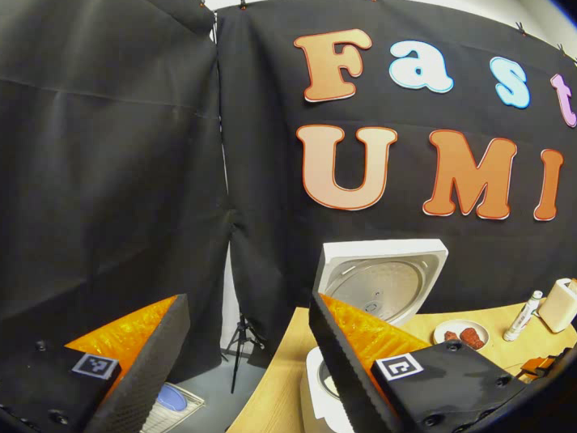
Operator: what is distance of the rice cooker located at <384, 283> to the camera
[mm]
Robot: 437 mm
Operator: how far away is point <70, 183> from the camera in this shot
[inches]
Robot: 13 in
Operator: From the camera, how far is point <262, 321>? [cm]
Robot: 118 cm
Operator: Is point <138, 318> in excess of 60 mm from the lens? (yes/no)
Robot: yes
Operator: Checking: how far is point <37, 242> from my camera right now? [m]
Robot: 0.27 m
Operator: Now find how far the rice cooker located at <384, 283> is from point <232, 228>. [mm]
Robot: 725 mm
